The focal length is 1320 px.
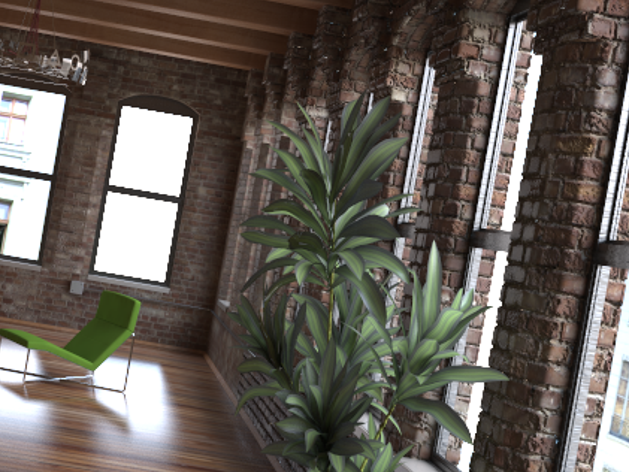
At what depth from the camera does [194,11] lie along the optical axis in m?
10.2

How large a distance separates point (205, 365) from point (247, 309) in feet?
31.9

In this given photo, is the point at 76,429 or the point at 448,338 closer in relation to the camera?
the point at 448,338

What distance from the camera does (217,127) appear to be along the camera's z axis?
1510 centimetres

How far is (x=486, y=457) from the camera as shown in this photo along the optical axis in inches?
186

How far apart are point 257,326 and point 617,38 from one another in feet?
5.05

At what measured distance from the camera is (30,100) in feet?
49.1

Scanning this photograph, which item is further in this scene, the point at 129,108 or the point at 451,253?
the point at 129,108

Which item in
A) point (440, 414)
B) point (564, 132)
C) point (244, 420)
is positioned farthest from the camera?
point (244, 420)

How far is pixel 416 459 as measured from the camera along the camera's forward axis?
19.6ft

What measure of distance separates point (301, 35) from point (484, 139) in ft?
15.2

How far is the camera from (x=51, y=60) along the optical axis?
27.5 feet

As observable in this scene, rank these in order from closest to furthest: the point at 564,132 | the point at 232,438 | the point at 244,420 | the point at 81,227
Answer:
the point at 564,132
the point at 232,438
the point at 244,420
the point at 81,227

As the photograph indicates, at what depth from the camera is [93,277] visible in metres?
15.0

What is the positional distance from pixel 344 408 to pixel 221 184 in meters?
10.9

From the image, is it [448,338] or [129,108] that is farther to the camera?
[129,108]

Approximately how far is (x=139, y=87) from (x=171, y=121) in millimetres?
573

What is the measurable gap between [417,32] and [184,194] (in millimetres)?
8245

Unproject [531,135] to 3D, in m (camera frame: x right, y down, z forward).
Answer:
(0.77, -0.36, 4.86)

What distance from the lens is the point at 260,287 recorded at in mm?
11801

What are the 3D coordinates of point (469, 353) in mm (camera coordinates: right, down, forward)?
(650, 496, 5723)

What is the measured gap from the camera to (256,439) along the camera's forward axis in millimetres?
9905

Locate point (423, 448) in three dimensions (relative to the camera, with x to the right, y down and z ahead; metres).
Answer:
(0.48, 0.94, 5.97)
